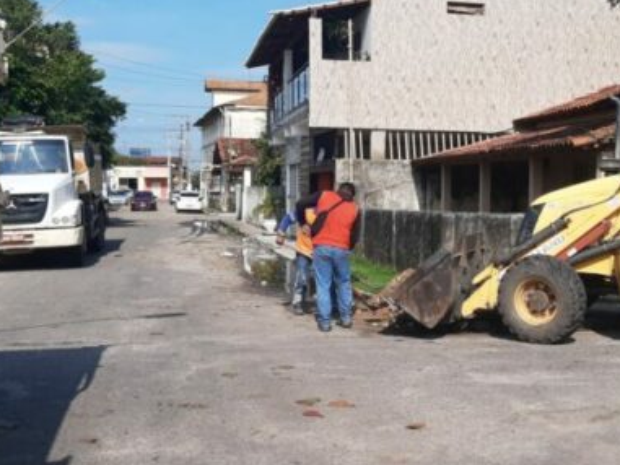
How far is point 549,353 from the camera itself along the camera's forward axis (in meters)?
10.2

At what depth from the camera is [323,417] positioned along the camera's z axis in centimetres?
757

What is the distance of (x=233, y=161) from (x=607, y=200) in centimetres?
4894

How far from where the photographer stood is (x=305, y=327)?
1256cm

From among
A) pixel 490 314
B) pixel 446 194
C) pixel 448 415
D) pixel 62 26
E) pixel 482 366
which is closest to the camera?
pixel 448 415

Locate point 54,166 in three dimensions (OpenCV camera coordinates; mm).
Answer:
(-5040, -1308, 21751)

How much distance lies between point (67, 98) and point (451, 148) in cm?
1954

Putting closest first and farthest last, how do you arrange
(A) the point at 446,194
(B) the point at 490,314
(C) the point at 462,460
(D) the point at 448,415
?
(C) the point at 462,460
(D) the point at 448,415
(B) the point at 490,314
(A) the point at 446,194

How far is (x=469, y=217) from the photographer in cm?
1600

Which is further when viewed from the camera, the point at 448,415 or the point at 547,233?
the point at 547,233

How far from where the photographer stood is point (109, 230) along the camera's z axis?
131ft

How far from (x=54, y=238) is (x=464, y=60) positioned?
12.4m

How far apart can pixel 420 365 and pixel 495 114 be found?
19675mm

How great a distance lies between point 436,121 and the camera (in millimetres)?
28240

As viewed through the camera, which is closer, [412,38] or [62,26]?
[412,38]

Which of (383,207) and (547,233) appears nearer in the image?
(547,233)

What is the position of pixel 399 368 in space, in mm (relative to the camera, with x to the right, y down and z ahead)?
(812, 1235, 9542)

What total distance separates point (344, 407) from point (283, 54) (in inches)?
1185

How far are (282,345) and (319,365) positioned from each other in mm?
1349

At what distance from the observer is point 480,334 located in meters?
11.6

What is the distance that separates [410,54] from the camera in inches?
1097

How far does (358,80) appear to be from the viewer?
27840 mm

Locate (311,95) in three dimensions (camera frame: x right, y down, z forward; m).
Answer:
(0.06, -3.55, 27.48)
